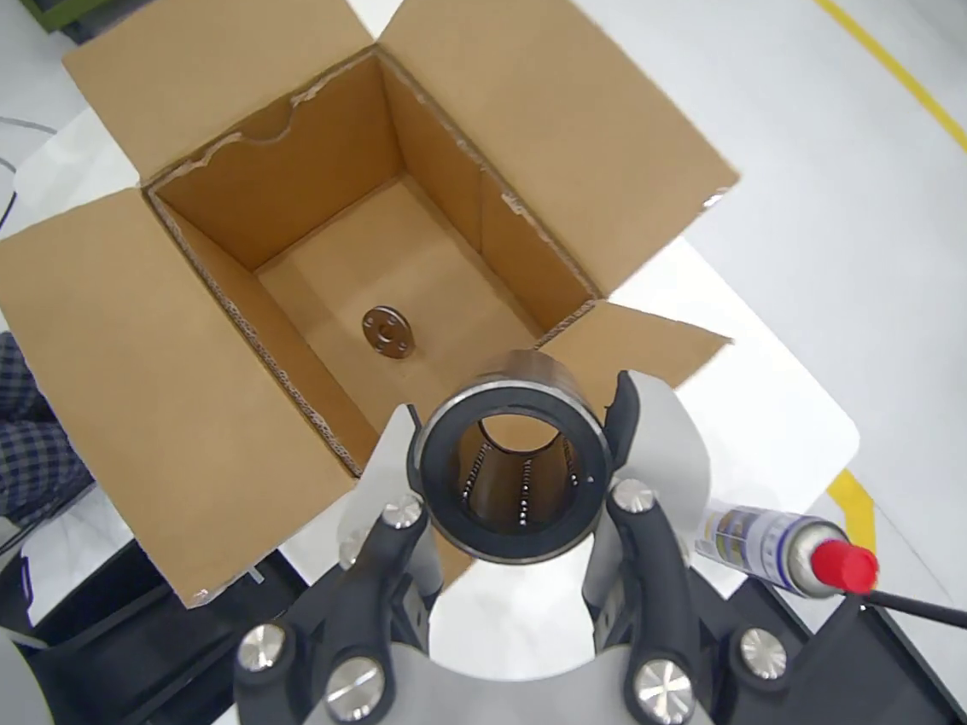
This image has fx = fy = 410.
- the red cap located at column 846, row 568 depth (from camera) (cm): 27.1
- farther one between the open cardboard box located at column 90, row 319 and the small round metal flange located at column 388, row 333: small round metal flange
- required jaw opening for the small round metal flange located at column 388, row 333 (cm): 6.2
